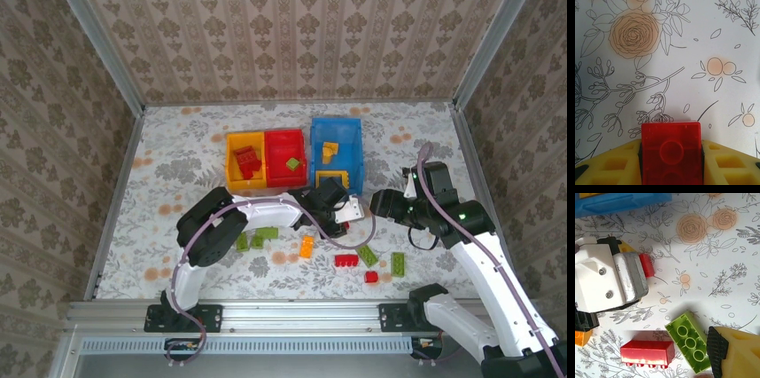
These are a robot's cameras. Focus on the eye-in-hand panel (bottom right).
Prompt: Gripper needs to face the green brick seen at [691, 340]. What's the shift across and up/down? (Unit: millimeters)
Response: 64 millimetres right; 128 millimetres down

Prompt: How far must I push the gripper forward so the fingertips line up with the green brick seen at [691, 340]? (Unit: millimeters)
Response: approx. 119 millimetres

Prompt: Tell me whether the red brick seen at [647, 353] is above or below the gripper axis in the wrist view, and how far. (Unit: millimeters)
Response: 149 millimetres down

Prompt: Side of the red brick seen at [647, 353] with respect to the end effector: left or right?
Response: right

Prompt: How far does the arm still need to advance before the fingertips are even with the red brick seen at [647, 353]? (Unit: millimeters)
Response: approx. 117 millimetres

